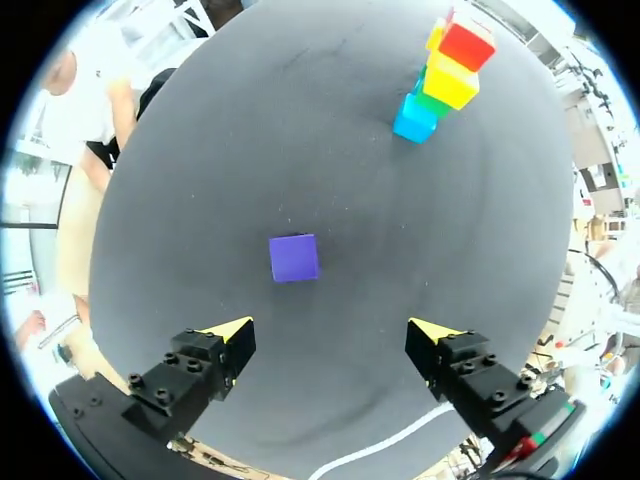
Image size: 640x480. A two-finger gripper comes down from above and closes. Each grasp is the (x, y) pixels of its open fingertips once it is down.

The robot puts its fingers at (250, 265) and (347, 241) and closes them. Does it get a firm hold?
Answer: Yes

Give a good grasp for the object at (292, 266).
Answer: [[265, 259], [332, 252]]

